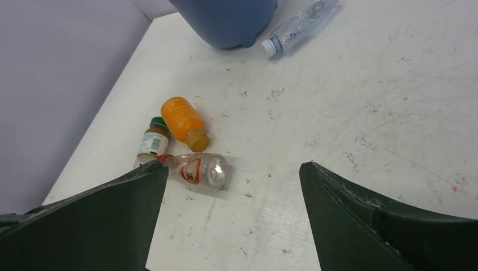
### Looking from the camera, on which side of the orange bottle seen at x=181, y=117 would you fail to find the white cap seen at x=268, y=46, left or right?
Left.

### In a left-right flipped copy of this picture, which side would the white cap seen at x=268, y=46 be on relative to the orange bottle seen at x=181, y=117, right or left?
Left.

